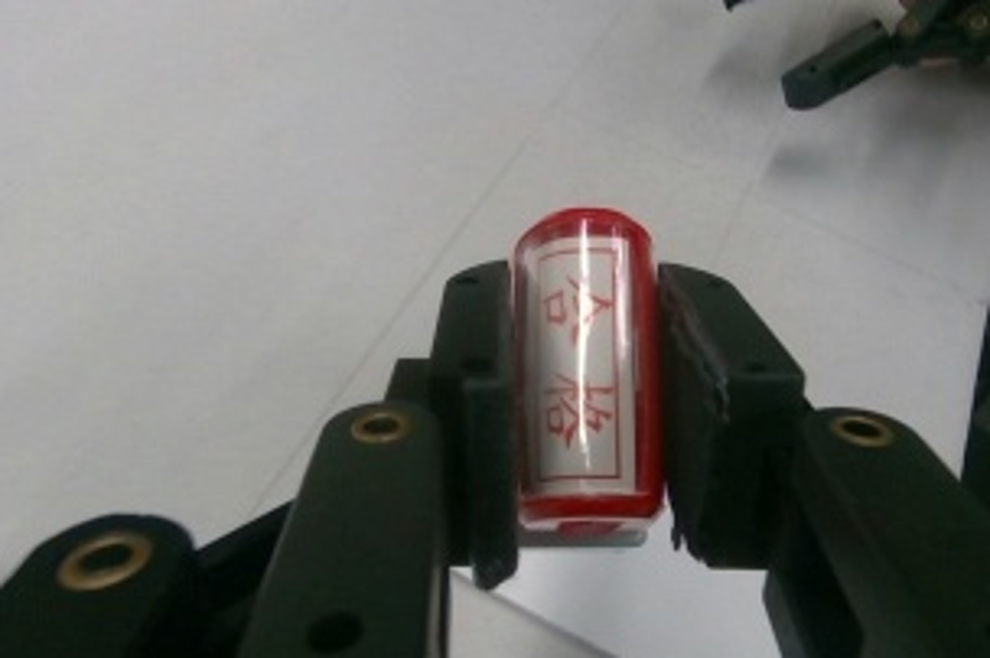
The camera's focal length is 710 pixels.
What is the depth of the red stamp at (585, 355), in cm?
10.6
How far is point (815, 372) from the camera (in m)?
0.260
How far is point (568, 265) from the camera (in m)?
0.105
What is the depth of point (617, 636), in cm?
20.3
